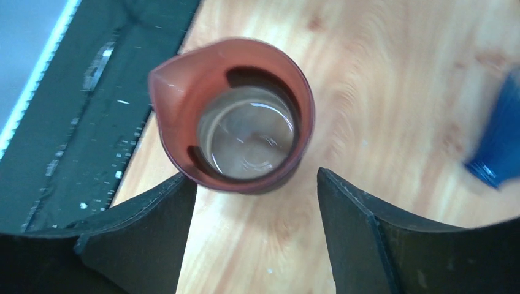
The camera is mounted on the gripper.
Input: Exercise: find the lateral displacement from the fingertips to the small dark blue ribbed cone. In centimeters, please. A rough figure will do.
Output: 19 cm to the right
Input: What's the remaining forward stroke to the small dark blue ribbed cone in centimeters? A rough figure will do.
Output: 4 cm
